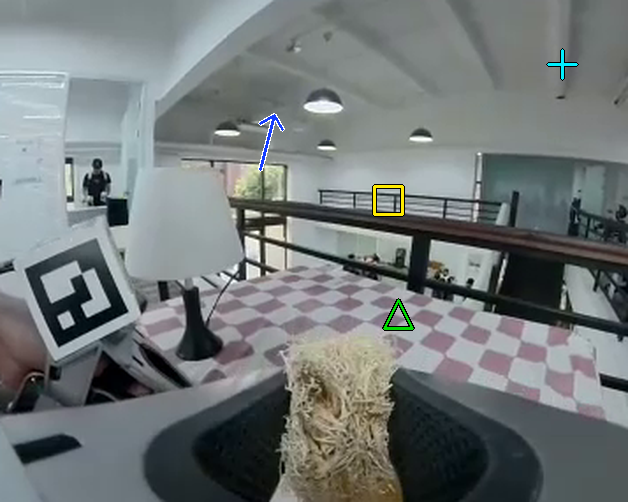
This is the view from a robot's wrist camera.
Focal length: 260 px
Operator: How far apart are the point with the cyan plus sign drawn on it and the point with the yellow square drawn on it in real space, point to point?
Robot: 5.15 metres
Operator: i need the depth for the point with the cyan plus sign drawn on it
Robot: 2.58 metres
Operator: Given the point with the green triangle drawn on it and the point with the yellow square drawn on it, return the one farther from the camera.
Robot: the point with the yellow square drawn on it
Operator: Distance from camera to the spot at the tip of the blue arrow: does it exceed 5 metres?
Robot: yes
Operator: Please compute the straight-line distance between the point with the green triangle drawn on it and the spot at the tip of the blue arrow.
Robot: 6.88 metres
